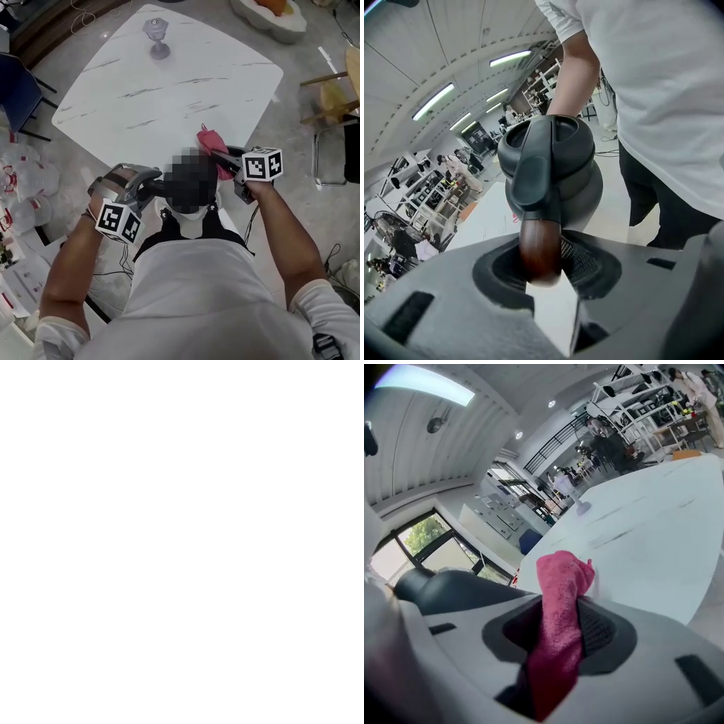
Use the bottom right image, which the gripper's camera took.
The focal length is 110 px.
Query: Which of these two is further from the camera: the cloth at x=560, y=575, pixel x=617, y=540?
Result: pixel x=617, y=540
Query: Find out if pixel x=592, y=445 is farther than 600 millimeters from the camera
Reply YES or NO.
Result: YES
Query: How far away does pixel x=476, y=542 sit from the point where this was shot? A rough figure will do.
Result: 1831 millimeters
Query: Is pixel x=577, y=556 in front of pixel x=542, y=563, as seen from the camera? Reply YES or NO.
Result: NO
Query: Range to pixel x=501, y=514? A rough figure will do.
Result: 1897 millimeters
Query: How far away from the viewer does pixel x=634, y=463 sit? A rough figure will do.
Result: 1165 millimeters
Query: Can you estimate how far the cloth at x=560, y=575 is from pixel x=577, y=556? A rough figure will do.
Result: 168 millimeters
